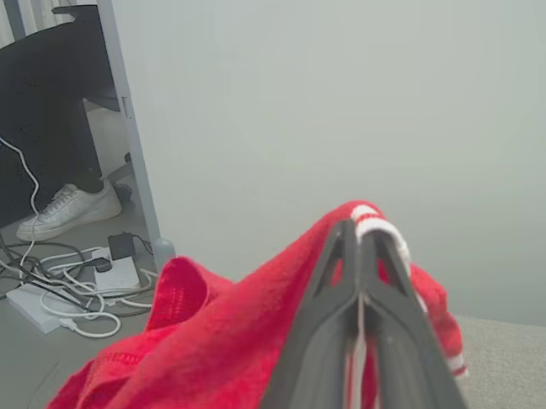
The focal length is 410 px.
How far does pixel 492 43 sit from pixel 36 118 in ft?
4.046

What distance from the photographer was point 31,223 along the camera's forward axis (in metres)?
1.381

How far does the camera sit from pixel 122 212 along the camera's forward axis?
5.252ft

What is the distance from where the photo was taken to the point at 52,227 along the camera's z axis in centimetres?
140.2

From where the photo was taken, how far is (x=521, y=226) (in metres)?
0.550

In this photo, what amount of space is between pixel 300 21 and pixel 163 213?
1.381 ft

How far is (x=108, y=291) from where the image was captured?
1.101 meters

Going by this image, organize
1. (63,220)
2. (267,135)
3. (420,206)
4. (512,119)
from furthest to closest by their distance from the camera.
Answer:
(63,220)
(267,135)
(420,206)
(512,119)

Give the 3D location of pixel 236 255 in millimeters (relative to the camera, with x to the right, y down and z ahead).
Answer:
(-63, 92, 779)

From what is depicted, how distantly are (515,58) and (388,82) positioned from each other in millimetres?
166

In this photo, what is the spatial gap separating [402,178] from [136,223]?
3.600 feet

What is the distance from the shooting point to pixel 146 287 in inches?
43.95

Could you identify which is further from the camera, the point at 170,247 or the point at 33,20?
the point at 33,20

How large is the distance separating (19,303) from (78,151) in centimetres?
55.5

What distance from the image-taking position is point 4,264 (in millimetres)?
1291

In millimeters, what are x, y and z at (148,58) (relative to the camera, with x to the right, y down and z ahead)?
(-184, -222, 677)

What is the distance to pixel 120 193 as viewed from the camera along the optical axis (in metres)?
1.660

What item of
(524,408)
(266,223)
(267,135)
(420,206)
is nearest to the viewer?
(524,408)

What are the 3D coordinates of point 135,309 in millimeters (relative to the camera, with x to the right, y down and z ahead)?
(-315, 247, 1060)

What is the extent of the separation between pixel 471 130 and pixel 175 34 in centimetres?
44.8

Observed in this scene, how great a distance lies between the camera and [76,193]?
1458 millimetres

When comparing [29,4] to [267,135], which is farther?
[29,4]

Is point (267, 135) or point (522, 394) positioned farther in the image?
point (267, 135)
